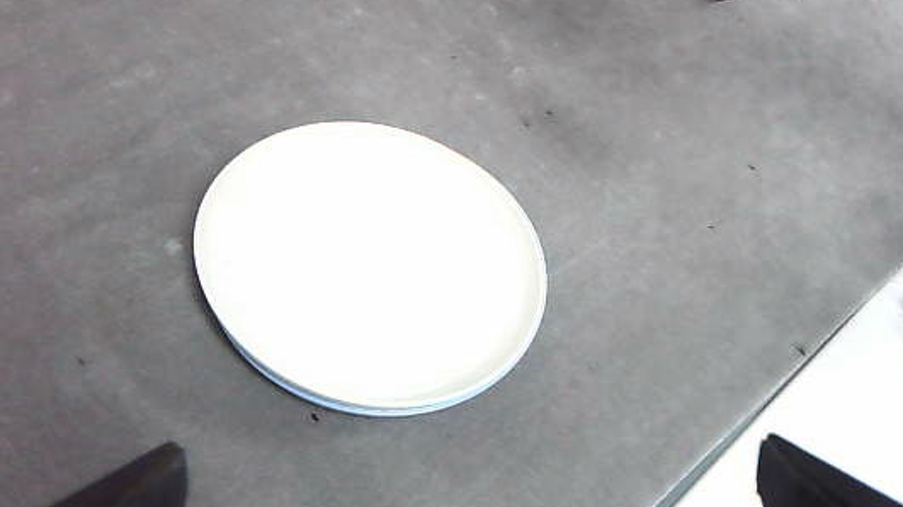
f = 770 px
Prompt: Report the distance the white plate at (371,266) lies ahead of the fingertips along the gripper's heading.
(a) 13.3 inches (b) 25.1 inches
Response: (a)

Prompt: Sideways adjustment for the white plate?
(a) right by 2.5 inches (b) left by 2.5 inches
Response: (b)

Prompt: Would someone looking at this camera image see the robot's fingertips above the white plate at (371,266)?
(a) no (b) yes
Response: (a)

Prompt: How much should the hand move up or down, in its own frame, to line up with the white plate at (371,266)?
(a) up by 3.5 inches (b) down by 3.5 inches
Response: (b)

